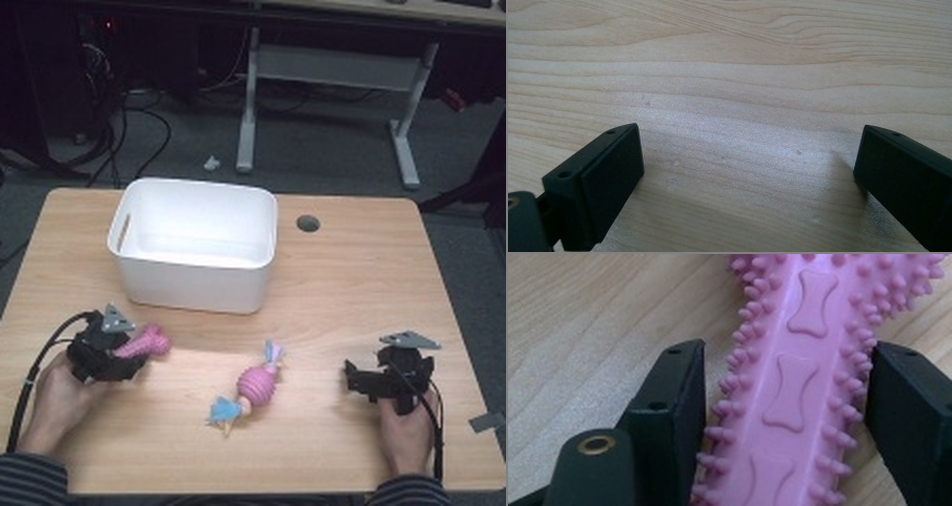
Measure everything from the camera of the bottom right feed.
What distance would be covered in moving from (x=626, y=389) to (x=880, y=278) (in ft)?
0.244

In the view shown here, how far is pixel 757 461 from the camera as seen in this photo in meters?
0.074

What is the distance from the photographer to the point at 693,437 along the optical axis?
0.082 meters

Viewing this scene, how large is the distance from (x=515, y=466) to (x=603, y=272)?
0.061m

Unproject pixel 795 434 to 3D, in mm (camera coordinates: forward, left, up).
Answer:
(75, -12, -10)

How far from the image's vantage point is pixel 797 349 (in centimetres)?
8.1

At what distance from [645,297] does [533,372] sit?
0.128 feet

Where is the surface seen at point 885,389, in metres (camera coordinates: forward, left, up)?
(0.084, -0.032, -0.002)

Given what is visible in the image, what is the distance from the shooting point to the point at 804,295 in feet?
0.274

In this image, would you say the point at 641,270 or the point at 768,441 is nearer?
the point at 768,441

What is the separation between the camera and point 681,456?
73 millimetres

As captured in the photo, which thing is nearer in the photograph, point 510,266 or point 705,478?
point 705,478

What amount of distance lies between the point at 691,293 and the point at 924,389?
7.6 cm

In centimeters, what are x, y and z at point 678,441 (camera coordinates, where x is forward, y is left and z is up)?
(7.1, 0.8, -1.0)

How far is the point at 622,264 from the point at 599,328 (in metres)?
0.022

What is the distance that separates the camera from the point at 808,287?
0.084 meters

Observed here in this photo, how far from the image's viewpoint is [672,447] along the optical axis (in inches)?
2.73

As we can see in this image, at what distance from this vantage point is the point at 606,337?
0.409ft

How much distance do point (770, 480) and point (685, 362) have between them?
2.9 centimetres

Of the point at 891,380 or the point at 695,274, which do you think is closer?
the point at 891,380

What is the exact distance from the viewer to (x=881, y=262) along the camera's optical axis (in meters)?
0.084
